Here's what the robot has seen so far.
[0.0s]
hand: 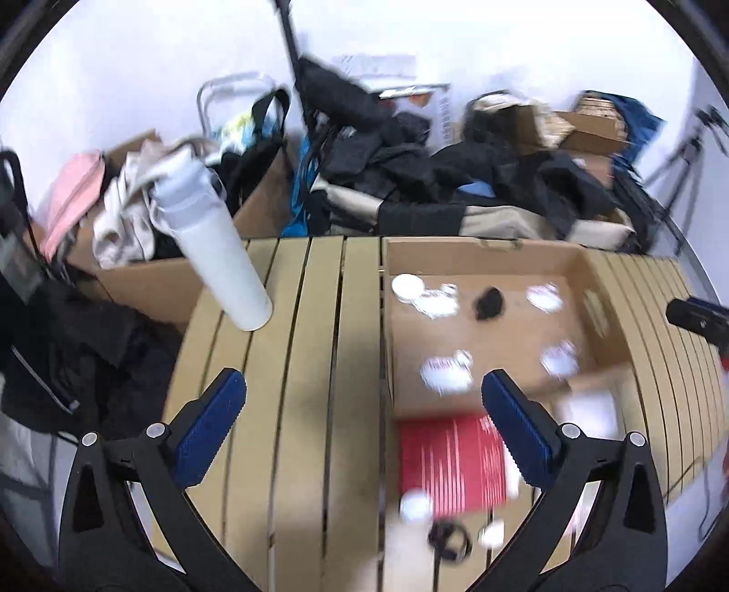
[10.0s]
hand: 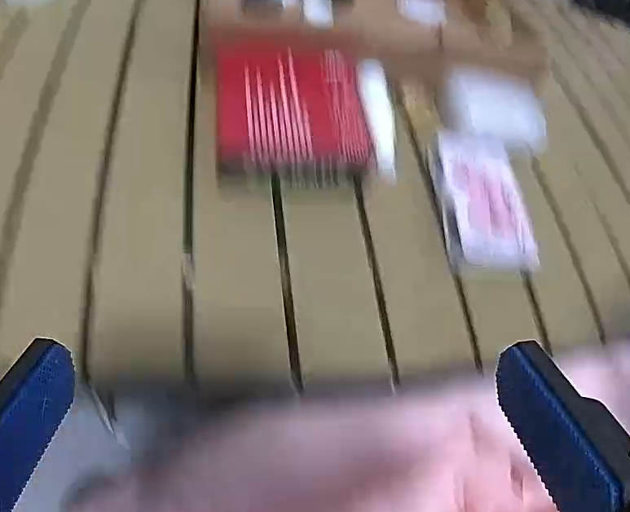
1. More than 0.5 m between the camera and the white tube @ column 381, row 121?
No
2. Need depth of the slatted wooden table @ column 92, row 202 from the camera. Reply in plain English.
From the viewpoint of this photo, the slatted wooden table @ column 92, row 202 is 0.30 m away.
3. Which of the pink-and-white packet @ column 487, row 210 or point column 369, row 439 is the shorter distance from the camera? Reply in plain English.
Of the pink-and-white packet @ column 487, row 210 and point column 369, row 439, the shallower in depth is point column 369, row 439.
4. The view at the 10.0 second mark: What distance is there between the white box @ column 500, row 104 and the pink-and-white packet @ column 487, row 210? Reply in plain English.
The segment joining the white box @ column 500, row 104 and the pink-and-white packet @ column 487, row 210 has a length of 0.10 m.
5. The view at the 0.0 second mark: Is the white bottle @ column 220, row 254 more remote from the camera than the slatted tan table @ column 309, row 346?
No
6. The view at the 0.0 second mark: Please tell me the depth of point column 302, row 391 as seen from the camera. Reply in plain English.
The scene depth at point column 302, row 391 is 0.31 m.
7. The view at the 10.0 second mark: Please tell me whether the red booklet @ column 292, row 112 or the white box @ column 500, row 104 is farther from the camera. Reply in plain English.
Between the red booklet @ column 292, row 112 and the white box @ column 500, row 104, the greater distance from the camera belongs to the white box.
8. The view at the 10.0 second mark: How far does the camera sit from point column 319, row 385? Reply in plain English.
From where the picture was taken, point column 319, row 385 is about 0.27 m away.
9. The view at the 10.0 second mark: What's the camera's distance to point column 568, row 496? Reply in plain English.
As far as I can tell, point column 568, row 496 is 0.07 m from the camera.
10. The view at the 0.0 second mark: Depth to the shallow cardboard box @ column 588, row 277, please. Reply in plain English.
The distance from the camera to the shallow cardboard box @ column 588, row 277 is 0.32 m.
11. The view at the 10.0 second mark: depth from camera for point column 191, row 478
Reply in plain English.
From the lens, point column 191, row 478 is about 0.24 m away.
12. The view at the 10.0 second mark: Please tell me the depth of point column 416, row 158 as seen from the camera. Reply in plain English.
The scene depth at point column 416, row 158 is 0.38 m.
